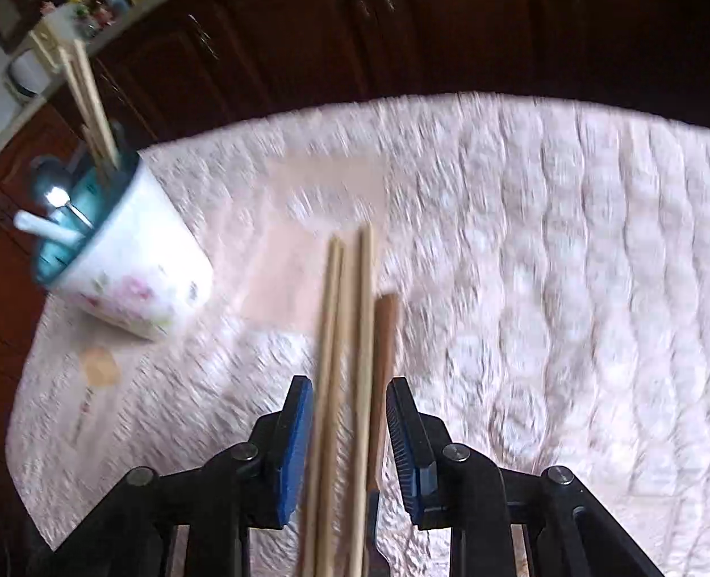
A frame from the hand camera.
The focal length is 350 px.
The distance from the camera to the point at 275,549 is 148 millimetres.
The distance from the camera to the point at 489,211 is 207 millimetres.
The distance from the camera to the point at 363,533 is 144 millimetres.
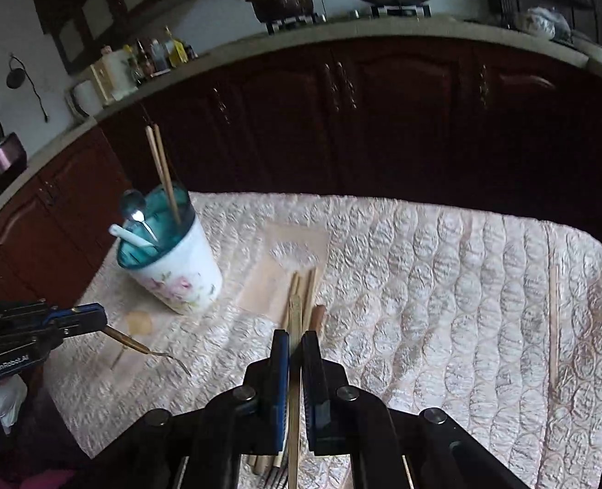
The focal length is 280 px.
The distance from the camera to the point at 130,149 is 1162 millimetres.
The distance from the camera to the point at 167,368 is 301 millimetres.
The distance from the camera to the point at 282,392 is 83 millimetres.
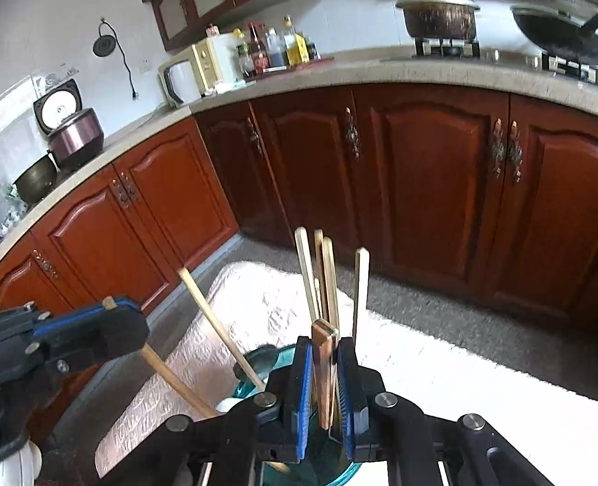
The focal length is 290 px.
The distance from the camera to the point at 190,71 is 1126 millimetres.
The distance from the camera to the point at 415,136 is 657 millimetres.
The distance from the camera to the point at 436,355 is 252 millimetres.
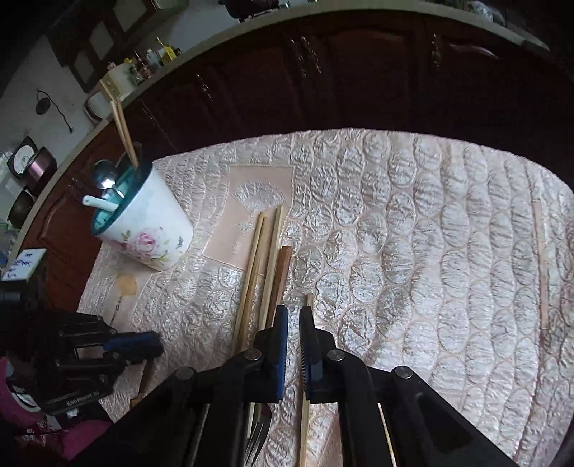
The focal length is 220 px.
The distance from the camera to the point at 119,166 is 218 millimetres.
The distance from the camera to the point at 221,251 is 251 millimetres.
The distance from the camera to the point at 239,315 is 198 millimetres.
